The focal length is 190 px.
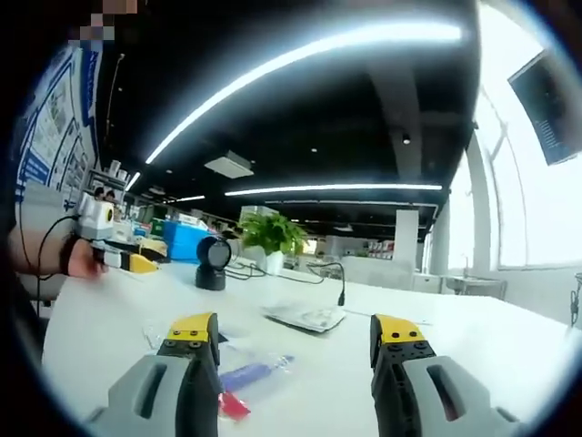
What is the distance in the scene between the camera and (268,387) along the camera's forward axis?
0.12 metres

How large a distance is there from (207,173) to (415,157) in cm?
485.6

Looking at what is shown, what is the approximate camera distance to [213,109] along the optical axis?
2.45 meters

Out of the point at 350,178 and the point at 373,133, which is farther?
the point at 350,178

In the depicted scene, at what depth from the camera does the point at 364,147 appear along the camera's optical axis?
2966 millimetres

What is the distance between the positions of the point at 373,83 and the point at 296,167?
8.236ft

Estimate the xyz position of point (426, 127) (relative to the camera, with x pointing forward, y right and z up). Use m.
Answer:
(2.073, 1.773, 1.396)

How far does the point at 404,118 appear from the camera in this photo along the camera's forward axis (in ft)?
6.82

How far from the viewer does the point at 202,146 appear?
3.47m

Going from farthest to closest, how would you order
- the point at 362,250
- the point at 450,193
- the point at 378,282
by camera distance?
the point at 362,250 → the point at 450,193 → the point at 378,282

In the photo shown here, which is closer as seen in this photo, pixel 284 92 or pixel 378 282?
pixel 378 282

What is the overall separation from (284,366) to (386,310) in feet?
1.29

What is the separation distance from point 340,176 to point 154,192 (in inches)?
239.72

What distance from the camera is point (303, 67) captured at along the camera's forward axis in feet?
5.48

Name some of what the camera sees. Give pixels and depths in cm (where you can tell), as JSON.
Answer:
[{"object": "white table", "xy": [509, 337]}, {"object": "stand", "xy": [213, 261], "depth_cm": 42.8}, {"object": "potted plant", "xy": [271, 238], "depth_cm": 92.3}]

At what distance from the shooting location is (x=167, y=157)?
12.731 ft

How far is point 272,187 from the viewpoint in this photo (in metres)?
4.77

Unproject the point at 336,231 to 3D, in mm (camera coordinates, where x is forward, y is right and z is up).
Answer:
(5520, 961, -200)
